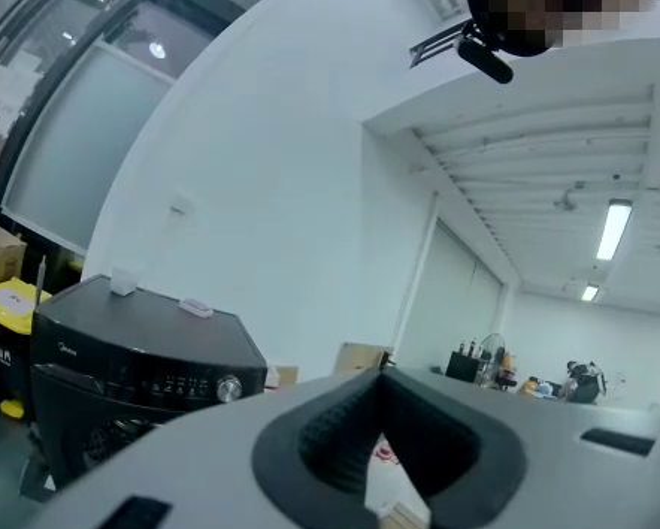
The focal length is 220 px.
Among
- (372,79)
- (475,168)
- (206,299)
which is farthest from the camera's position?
(475,168)

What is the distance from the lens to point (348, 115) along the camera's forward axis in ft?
4.980

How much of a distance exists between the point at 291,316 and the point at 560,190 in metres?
2.650

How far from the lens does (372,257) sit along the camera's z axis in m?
1.827

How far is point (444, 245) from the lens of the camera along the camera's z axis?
264.2cm

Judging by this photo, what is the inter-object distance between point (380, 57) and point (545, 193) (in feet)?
6.893

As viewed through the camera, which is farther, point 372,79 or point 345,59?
point 372,79

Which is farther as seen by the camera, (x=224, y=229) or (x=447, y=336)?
(x=447, y=336)

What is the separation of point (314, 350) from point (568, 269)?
176.31 inches

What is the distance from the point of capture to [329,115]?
1.436 metres

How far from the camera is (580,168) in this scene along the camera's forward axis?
3.399 feet

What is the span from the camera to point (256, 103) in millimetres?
1188

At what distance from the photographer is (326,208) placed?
1.542 metres

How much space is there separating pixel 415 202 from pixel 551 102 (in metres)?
1.439

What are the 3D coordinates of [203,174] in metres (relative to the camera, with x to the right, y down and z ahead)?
(-0.693, -0.474, 1.131)

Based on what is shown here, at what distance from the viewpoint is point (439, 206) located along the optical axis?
88.49 inches

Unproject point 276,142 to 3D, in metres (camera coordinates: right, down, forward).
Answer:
(-0.347, -0.740, 1.299)

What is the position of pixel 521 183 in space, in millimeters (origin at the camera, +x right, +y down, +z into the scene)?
(1855, -826, 1628)

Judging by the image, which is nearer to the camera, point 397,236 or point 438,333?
point 397,236

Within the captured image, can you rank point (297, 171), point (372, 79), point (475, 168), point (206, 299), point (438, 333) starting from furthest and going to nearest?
point (438, 333), point (475, 168), point (372, 79), point (297, 171), point (206, 299)

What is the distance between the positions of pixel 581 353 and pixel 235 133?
22.039 feet

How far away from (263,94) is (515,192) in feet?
8.091

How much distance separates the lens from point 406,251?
206.8cm
